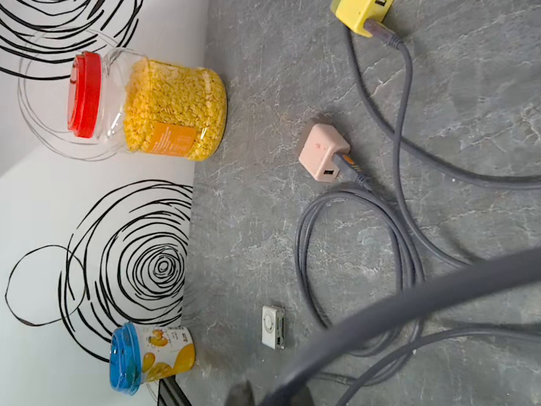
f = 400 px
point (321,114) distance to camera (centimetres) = 41
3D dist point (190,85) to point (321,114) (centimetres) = 24
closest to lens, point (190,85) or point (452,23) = point (452,23)
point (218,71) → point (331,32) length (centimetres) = 27
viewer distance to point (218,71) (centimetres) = 63
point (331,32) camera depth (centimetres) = 40
